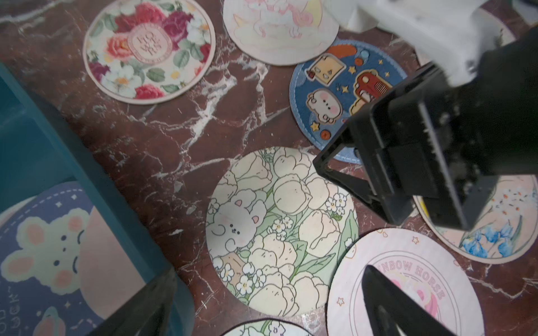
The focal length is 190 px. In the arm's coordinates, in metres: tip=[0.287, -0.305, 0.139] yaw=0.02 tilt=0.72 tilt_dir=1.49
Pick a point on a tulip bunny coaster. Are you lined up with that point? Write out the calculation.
Tulip bunny coaster: at (279, 230)
Going straight down, the gripper lands at: (258, 241)
Offset right in the picture ≈ 0.024 m
Offset up in the picture ≈ 0.013 m
Picture right, in the arm's axes = (cos(yaw), sin(yaw)) = (cos(0.02), sin(0.02)) = (1.000, 0.020)
Picture up, in the arm's axes = (-sin(yaw), cos(yaw)) = (-0.020, 1.000)
Move = offset right × picture right + offset up × picture up = 0.024 × (1.000, 0.020) + 0.013 × (-0.020, 1.000) = (0.024, 0.013) m
Target = tip + move = (0.287, -0.305) + (0.024, 0.013) = (0.311, -0.292) m
Distance to move = √(0.024² + 0.013²) = 0.027 m
Lined up (within 0.02 m)? 0.027 ≥ 0.02, so no
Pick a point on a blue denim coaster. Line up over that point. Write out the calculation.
Blue denim coaster: at (329, 96)
Going straight down, the gripper lands at: (258, 241)
Offset right in the picture ≈ 0.098 m
Offset up in the picture ≈ 0.181 m
Picture right, in the arm's axes = (cos(yaw), sin(yaw)) = (cos(0.02), sin(0.02)) = (1.000, 0.020)
Picture up, in the arm's axes = (-sin(yaw), cos(yaw)) = (-0.020, 1.000)
Move = offset right × picture right + offset up × picture up = 0.098 × (1.000, 0.020) + 0.181 × (-0.020, 1.000) = (0.094, 0.183) m
Target = tip + move = (0.287, -0.305) + (0.094, 0.183) = (0.381, -0.122) m
Distance to move = √(0.094² + 0.183²) = 0.206 m
Lined up before moving (within 0.02 m)? 0.206 ≥ 0.02, so no
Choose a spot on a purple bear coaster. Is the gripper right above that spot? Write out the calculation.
Purple bear coaster: at (50, 247)
Going straight down, the gripper lands at: (258, 241)
Offset right in the picture ≈ -0.212 m
Offset up in the picture ≈ -0.001 m
Picture right, in the arm's axes = (cos(yaw), sin(yaw)) = (cos(0.02), sin(0.02)) = (1.000, 0.020)
Picture up, in the arm's axes = (-sin(yaw), cos(yaw)) = (-0.020, 1.000)
Move = offset right × picture right + offset up × picture up = -0.212 × (1.000, 0.020) + (-0.001) × (-0.020, 1.000) = (-0.212, -0.005) m
Target = tip + move = (0.287, -0.305) + (-0.212, -0.005) = (0.075, -0.310) m
Distance to move = √((-0.212)² + (-0.005)²) = 0.212 m
Lined up (within 0.02 m)? 0.212 ≥ 0.02, so no
